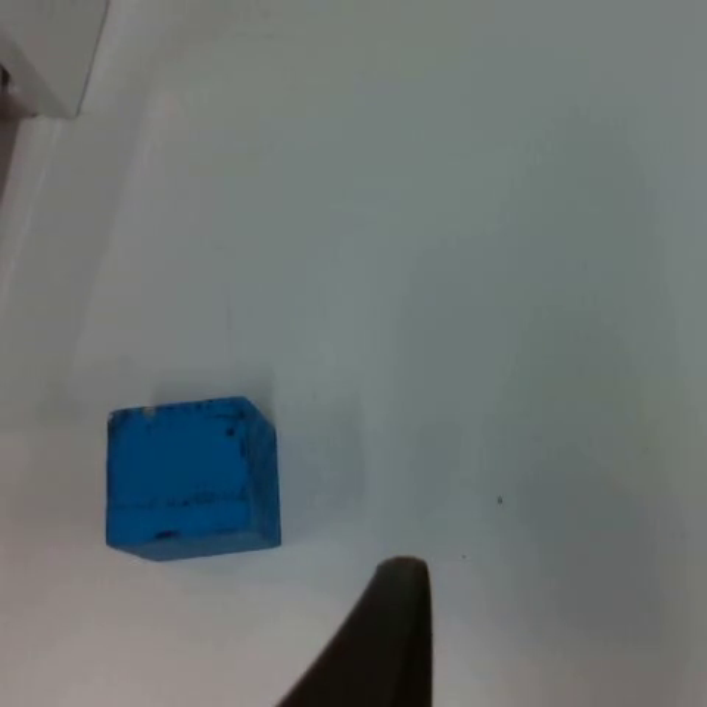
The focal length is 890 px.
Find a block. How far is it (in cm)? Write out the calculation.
Position in the image: (193, 473)
Edge pixels: (106, 483), (277, 474)
Apparent size = sqrt((277 - 106)^2 + (483 - 474)^2) = 171 px
Physical size: about 6.4 cm
Distance from the camera = focal length * physical size / apparent size = 890 * 6.4 / 171 = 33.3 cm
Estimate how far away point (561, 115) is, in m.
0.426
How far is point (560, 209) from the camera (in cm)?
41.0
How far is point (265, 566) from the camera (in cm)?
35.7
